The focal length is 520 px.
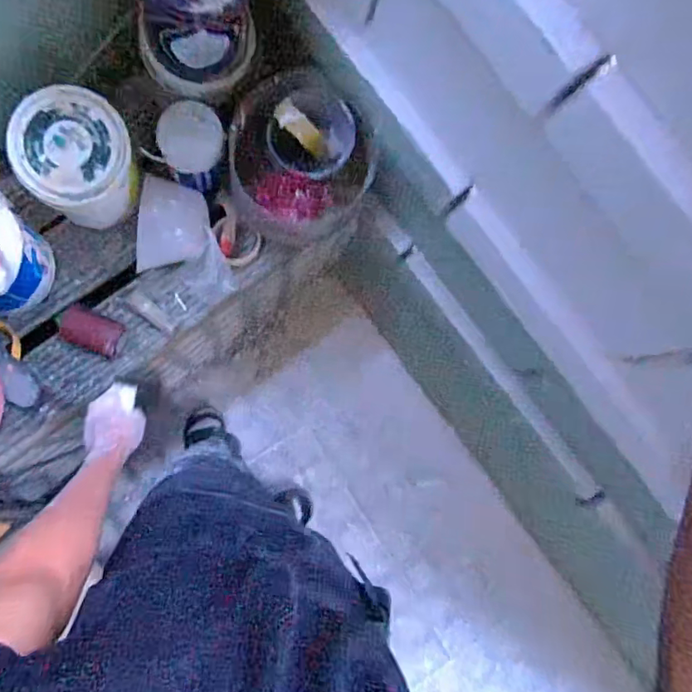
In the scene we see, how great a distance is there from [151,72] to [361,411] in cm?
98.8

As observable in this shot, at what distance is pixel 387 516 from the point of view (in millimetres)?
1479

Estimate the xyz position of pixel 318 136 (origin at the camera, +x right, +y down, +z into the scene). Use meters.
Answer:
(-0.052, -0.339, 0.846)

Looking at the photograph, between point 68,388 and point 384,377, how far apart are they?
83.9 cm

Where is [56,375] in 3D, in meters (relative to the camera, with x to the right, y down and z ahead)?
(-0.527, 0.055, 0.876)

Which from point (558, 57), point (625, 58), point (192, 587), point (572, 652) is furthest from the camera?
point (572, 652)

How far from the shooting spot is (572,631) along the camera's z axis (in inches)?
54.63

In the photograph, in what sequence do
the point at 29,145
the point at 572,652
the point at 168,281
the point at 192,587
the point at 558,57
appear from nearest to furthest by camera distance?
the point at 558,57 → the point at 192,587 → the point at 29,145 → the point at 168,281 → the point at 572,652

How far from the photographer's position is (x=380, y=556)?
4.776ft

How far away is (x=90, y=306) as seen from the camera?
905mm

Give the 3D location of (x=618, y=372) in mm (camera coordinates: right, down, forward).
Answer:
(379, 39, 791)

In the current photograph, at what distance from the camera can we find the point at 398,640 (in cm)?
142.4

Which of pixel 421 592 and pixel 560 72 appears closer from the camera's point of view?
pixel 560 72

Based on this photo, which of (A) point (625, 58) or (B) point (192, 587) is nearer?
(A) point (625, 58)

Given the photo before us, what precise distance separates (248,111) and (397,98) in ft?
0.771

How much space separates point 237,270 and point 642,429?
686 mm

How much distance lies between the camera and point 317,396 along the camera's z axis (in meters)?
1.463

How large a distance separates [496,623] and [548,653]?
0.135 meters

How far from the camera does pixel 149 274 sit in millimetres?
930

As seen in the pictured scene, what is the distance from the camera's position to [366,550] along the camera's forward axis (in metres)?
1.442

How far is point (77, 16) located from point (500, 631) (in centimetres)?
169.6

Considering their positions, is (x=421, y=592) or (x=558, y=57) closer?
(x=558, y=57)

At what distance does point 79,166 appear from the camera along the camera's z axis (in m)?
0.744
